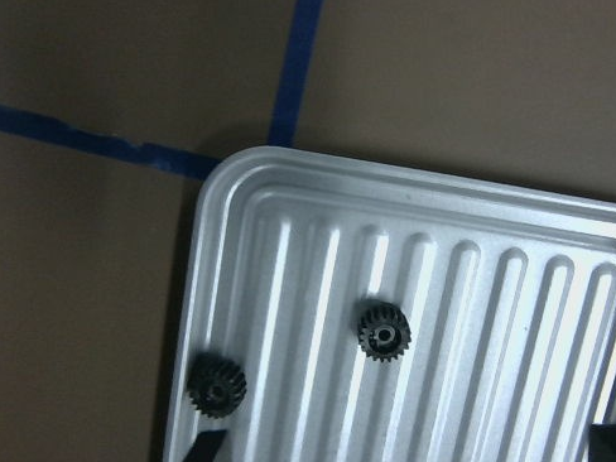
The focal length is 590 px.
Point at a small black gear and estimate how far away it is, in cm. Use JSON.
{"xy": [383, 330], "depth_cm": 23.7}
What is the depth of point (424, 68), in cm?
23.1
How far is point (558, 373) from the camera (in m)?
0.26
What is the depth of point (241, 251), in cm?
23.8
